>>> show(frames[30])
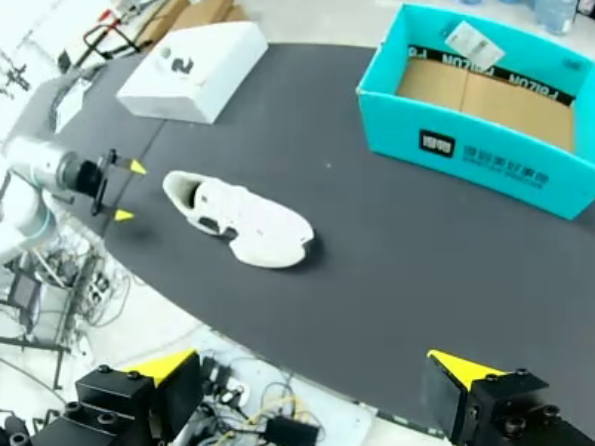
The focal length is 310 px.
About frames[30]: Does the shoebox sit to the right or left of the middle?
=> left
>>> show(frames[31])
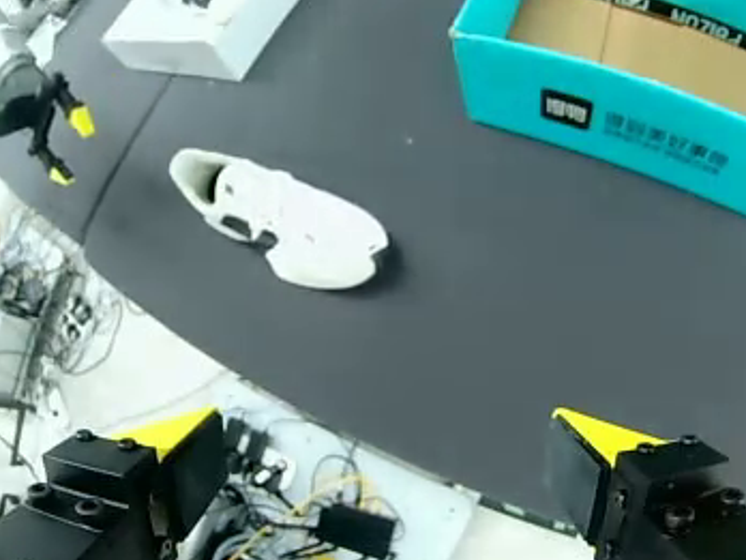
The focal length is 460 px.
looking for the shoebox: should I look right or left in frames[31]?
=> left
